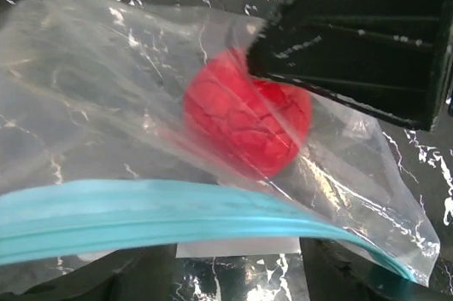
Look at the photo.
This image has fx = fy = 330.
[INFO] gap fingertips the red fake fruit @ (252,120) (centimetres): 5.1
